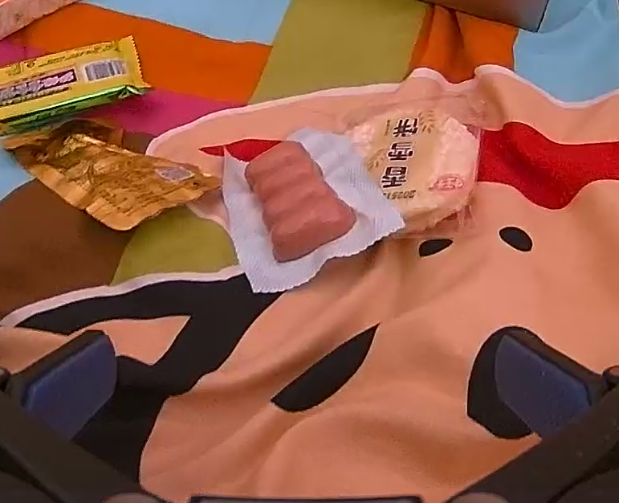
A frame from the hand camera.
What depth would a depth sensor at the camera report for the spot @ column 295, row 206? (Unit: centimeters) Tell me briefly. Its depth is about 24.1 cm.
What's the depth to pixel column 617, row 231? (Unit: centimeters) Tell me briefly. It's 21.4 cm away.
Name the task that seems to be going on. picking up snacks from a blanket
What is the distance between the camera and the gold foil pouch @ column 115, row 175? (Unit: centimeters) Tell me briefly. Approximately 24.5 cm.
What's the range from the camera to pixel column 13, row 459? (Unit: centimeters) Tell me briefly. It's about 6.6 cm away.
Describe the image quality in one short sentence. The photo is evenly lit but a little soft and grainy.
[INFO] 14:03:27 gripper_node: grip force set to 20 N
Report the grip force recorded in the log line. 20 N
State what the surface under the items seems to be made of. soft fabric
